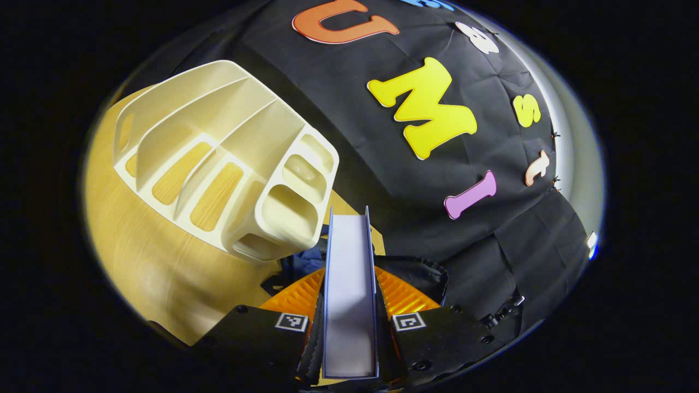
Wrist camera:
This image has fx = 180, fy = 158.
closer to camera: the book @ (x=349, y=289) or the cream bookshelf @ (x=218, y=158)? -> The book
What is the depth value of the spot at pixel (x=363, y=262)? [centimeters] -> 12.3 cm
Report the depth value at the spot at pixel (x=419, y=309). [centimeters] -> 7.2 cm
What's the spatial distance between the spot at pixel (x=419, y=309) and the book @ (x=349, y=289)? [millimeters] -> 50 mm
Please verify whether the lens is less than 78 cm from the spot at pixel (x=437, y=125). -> Yes
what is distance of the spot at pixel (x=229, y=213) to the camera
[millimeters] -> 265 mm
